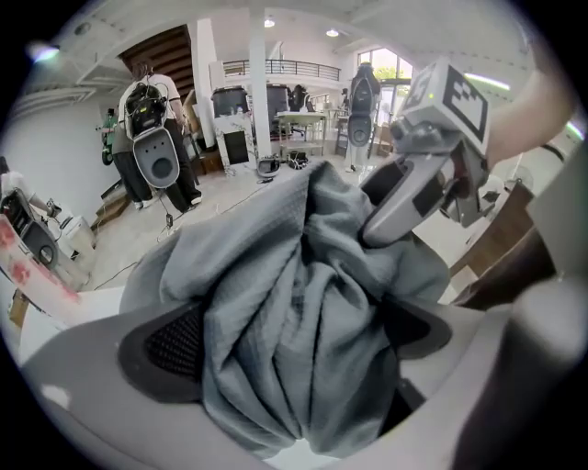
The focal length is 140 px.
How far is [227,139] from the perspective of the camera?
1431 mm

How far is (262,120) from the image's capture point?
172.3 cm

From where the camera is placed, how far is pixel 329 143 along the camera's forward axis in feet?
8.659

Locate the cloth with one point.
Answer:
[277,293]

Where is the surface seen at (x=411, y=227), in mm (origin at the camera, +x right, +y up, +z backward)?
(87, 5, -89)

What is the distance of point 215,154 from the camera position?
184.4 centimetres

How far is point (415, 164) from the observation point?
0.089 m

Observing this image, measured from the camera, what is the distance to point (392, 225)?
0.092m

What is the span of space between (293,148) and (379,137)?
2402mm

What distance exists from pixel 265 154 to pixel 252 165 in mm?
497

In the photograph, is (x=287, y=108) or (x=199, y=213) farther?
(x=287, y=108)

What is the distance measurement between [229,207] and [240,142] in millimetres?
982

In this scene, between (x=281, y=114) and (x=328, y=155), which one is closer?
(x=281, y=114)

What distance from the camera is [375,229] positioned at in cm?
9.8

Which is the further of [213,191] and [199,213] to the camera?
[213,191]

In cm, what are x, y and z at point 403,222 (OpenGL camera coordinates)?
(8.0, 0.8, -8.9)

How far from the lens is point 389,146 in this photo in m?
2.606

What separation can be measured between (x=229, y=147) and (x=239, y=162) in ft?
0.810
